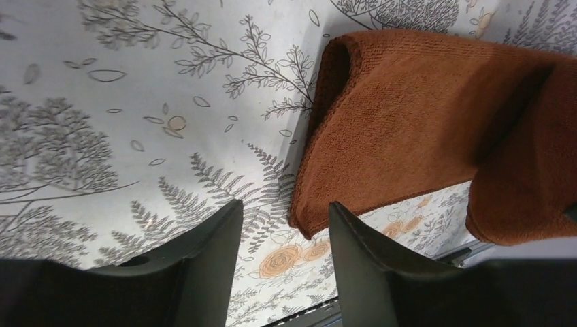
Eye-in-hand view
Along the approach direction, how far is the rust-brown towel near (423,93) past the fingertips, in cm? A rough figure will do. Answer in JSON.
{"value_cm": 8}

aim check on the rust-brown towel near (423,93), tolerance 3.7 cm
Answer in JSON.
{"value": false}

